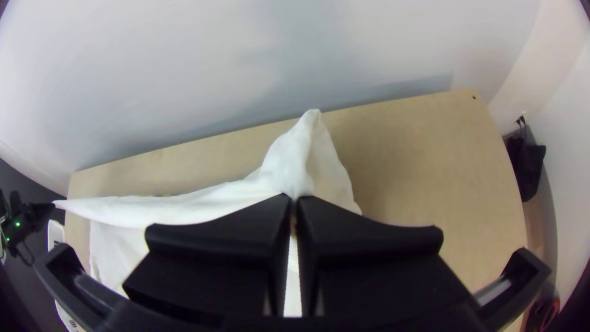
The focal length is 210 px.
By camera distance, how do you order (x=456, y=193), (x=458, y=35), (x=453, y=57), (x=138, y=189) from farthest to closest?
(x=138, y=189) → (x=453, y=57) → (x=458, y=35) → (x=456, y=193)

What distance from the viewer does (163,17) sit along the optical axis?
0.184 m

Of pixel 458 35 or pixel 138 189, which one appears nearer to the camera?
pixel 458 35

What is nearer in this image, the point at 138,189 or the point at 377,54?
the point at 377,54

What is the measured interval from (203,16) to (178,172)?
0.251 meters

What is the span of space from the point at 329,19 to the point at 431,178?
9.50 inches

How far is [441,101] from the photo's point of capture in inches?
10.85

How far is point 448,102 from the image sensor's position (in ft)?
0.890

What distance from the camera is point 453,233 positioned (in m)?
0.192

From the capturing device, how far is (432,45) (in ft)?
0.884

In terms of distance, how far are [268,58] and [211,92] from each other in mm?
108

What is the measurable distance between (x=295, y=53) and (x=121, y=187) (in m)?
0.443

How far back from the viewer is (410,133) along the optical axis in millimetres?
266

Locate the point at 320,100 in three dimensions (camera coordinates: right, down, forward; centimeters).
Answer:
(4.3, -7.0, 35.9)

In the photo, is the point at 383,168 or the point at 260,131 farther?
the point at 260,131

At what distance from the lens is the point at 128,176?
345 mm

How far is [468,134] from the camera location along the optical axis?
0.241m

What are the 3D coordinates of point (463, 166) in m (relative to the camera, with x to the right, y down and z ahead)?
(0.235, 0.036, 0.225)

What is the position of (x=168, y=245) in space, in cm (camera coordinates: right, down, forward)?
(-2.7, 2.2, 3.5)

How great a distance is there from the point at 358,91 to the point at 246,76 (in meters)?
0.190

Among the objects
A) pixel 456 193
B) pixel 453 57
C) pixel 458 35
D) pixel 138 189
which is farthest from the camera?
pixel 138 189

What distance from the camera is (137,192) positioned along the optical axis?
321mm

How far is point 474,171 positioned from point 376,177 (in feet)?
0.506
